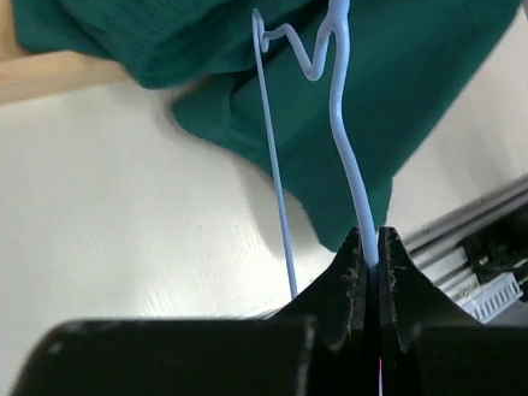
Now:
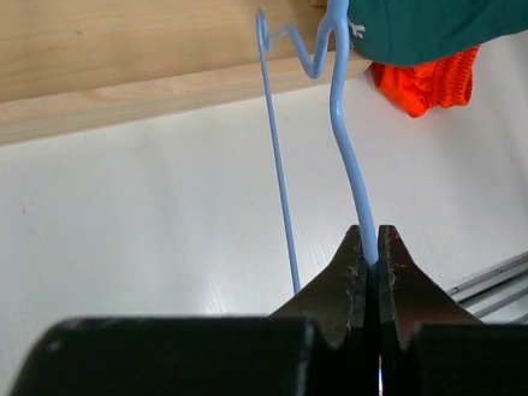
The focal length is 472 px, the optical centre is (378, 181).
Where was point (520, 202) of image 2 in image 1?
[444, 165]
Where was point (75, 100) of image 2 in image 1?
out of view
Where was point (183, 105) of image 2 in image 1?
[89, 79]
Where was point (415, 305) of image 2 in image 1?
on the gripper
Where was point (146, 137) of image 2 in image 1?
[49, 115]
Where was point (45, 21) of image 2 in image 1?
out of view
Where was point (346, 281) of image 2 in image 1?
on the gripper
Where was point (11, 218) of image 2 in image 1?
out of view
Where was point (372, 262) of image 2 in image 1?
on the gripper
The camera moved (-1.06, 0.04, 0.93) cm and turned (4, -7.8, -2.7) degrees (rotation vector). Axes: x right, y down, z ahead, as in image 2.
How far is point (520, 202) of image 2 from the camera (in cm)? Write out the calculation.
Match in image 1: (444, 165)
Lens distortion: small
With the camera's turn undone = (444, 165) rotated by (-4, 7.8, 2.7) degrees = (511, 203)
Parallax in x = 511 − 520 = -9 px, too small to triangulate
Estimated depth ≈ 63.8 cm
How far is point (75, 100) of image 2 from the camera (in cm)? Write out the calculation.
Match in image 1: out of view, so can't triangulate
Estimated depth ≈ 38.6 cm
